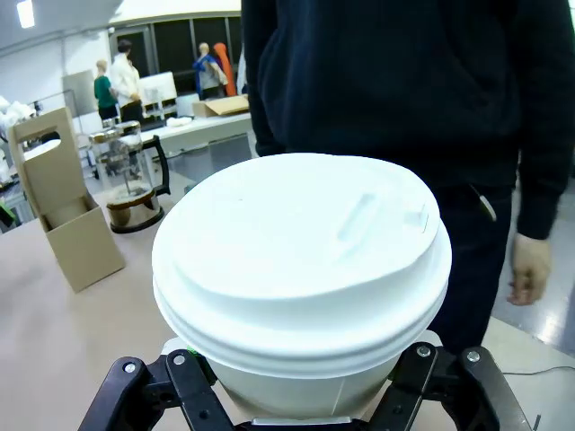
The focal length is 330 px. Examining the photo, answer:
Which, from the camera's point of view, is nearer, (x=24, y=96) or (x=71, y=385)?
(x=71, y=385)

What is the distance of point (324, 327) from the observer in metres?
0.067

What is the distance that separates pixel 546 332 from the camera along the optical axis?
1098mm

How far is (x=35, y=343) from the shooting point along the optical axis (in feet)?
0.891

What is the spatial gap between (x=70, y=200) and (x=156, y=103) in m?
4.809

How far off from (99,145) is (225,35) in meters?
6.501

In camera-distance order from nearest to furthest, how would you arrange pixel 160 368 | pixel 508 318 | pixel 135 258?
pixel 160 368 → pixel 135 258 → pixel 508 318

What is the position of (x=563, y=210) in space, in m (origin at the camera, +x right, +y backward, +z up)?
(2.338, -2.056, 0.115)

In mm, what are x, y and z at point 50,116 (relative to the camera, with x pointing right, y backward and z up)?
(-320, -344, 146)

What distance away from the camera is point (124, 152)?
455 mm

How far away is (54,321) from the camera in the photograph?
12.02 inches

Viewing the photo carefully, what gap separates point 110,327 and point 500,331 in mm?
1442

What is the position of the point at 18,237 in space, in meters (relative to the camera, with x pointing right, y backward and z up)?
(-0.584, -0.539, -0.029)

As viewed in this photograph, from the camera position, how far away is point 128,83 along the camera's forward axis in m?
3.437

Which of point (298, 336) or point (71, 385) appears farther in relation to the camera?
point (71, 385)

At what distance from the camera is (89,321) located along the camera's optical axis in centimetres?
30.6

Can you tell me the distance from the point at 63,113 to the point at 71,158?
66mm

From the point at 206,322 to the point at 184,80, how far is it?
640.4 cm

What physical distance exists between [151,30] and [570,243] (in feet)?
21.813

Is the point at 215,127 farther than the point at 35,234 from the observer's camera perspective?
Yes

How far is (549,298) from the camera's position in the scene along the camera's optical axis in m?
1.279

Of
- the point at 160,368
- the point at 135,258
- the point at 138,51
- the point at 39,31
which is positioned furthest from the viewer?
the point at 138,51

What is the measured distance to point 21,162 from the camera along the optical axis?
31.9 cm
